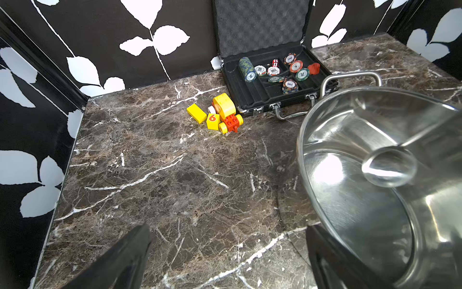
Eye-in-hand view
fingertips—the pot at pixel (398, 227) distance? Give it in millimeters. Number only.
373
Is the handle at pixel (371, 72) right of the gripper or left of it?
right
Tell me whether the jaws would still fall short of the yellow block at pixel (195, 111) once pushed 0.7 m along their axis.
No
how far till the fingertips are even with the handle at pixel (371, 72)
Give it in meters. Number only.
0.215
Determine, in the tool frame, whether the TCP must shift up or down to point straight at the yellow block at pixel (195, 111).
down
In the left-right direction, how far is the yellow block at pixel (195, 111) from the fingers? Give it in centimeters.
8.9 to the left
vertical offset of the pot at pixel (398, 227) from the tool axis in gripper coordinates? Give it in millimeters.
172 down
